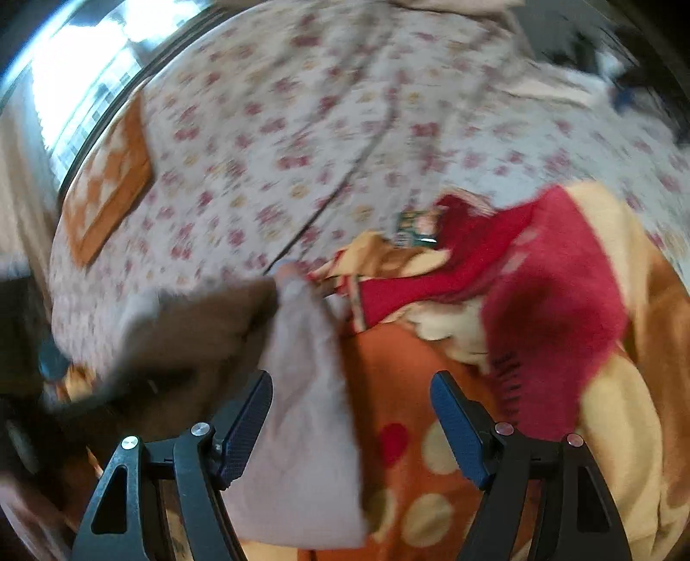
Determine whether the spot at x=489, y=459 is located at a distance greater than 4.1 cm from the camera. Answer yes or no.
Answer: yes
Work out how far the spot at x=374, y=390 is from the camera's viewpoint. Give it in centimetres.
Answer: I'd estimate 20.0 cm.
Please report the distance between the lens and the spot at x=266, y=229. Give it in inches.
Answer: It's roughly 14.4 in from the lens.
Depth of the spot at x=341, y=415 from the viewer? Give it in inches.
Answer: Somewhere near 6.5 in.
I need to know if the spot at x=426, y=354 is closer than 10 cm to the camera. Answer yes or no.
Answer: no
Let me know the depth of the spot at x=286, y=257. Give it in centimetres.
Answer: The depth is 37.8 cm.
